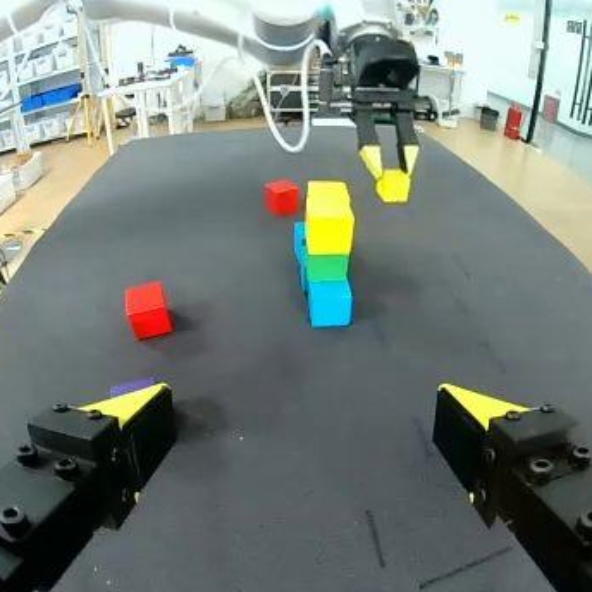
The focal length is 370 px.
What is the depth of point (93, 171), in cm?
266.5
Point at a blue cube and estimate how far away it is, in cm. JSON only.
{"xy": [331, 296], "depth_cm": 27.0}
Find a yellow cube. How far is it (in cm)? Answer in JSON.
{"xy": [393, 188], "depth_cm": 42.9}
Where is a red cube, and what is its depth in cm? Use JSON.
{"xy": [147, 310], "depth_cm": 24.6}
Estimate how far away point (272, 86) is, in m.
3.479
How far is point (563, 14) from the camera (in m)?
2.697
